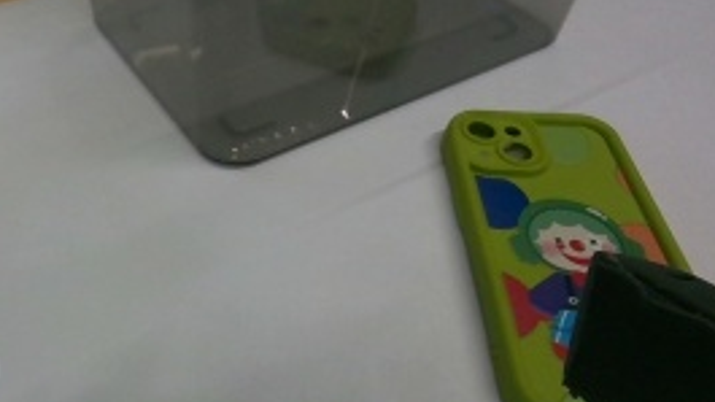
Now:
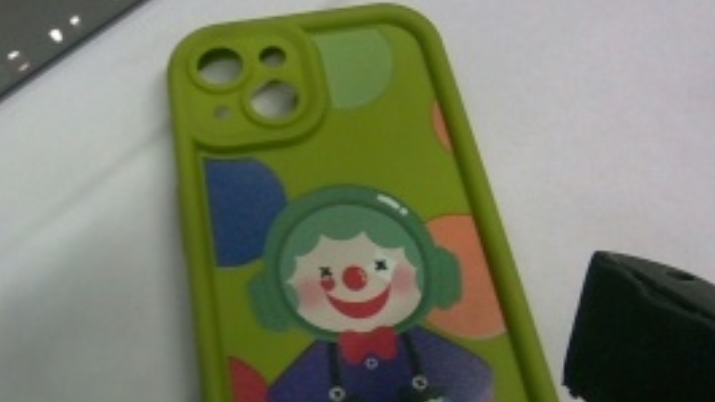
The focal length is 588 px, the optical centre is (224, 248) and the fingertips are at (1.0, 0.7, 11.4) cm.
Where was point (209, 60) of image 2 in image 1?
[473, 127]
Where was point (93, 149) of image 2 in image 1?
[391, 167]
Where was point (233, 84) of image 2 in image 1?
[490, 141]
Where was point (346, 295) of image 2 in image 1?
[573, 253]
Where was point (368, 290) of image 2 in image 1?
[586, 252]
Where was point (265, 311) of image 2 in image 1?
[522, 253]
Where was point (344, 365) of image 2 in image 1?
[575, 287]
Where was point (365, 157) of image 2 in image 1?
[576, 188]
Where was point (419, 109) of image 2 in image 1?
[608, 170]
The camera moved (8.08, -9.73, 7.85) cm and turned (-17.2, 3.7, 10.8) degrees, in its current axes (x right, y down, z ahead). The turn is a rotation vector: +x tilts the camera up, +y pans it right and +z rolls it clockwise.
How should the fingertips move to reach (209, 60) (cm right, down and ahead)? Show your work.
Match in image 1: (473, 127)
Lens distortion: small
With the camera's turn undone = (473, 127) rotated by (17.2, -3.7, -10.8) degrees = (411, -117)
Shift in x = 411 - 209 = 202 px
Pixels from centre = 411 - 224 = 187 px
Depth = (focal length × move right - pixels from centre × move ahead) / shift = (588 × 8.08 - 187 × 7.85) / 202 = (4751.04 - 1467.95) / 202 = 3283.09 / 202 = 16.3 cm
Right of the camera = (x - centre x) × depth / focal length = (209 - 224) × 16.3 / 588 = -0.4 cm
Down from the camera = (y - centre y) × depth / focal length = (60 - 248) × 16.3 / 588 = -5.2 cm
Offset = (right, down, depth) - fingertips = (-0.4, -5.2, 16.3) - (1.0, 0.7, 11.4) = (-1.4, -5.9, 4.9) cm
Would closing now pinch that exact spot? no
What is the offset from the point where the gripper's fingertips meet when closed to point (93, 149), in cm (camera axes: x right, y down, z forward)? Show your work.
Match in image 1: (391, 167)
Lens distortion: small
With the camera's turn undone = (391, 167) rotated by (17.2, -3.7, -10.8) degrees = (328, -53)
Shift in x = 328 - 93 = 235 px
Pixels from centre = 328 - 224 = 104 px
Depth = (focal length × move right - pixels from centre × move ahead) / shift = (588 × 8.08 - 104 × 7.85) / 235 = (4751.04 - 816.4) / 235 = 3934.64 / 235 = 16.7 cm
Right of the camera = (x - centre x) × depth / focal length = (93 - 224) × 16.7 / 588 = -3.7 cm
Down from the camera = (y - centre y) × depth / focal length = (149 - 248) × 16.7 / 588 = -2.8 cm
Offset = (right, down, depth) - fingertips = (-3.7, -2.8, 16.7) - (1.0, 0.7, 11.4) = (-4.7, -3.5, 5.3) cm
Would closing now pinch that exact spot? no
